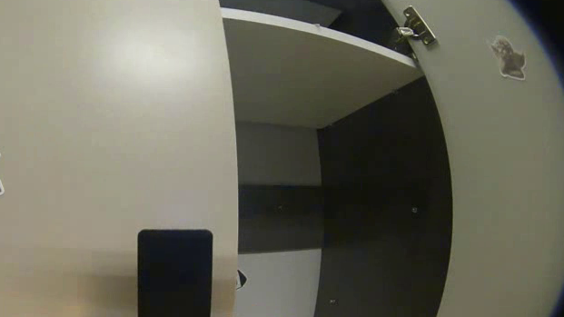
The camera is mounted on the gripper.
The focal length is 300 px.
> Let me know the depth of the surface at (339,189). (in cm) Answer in a sentence.
Relative to the camera, the surface at (339,189) sits at a depth of 48.0 cm.
> What is the true 3D distance from the surface at (339,189) to the surface at (272,265), in cm? Reply in plain English.
Straight-line distance, the surface at (339,189) to the surface at (272,265): 18.1 cm.
> From the camera, how far is the surface at (246,75), in cm? Answer in a sentence.
The camera sees the surface at (246,75) at a depth of 30.5 cm.
> Taking 30 cm as the threshold, is the surface at (146,215) beyond it from the camera?
no
